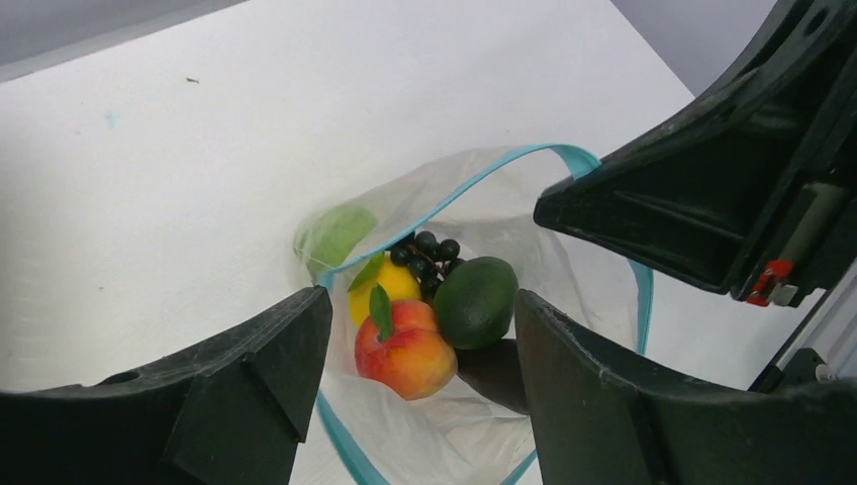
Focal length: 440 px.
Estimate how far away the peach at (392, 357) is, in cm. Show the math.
True size ≈ 6.8 cm
Edge pixels: (360, 374), (438, 334)
Size in pixels = √((438 - 360)² + (374 - 334)²) = 88 px
Distance from the camera = focal length × true size / size in pixels = 440 × 6.8 / 88 = 34.0 cm
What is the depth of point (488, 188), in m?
0.495
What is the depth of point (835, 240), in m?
0.138
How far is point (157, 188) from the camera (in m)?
0.413
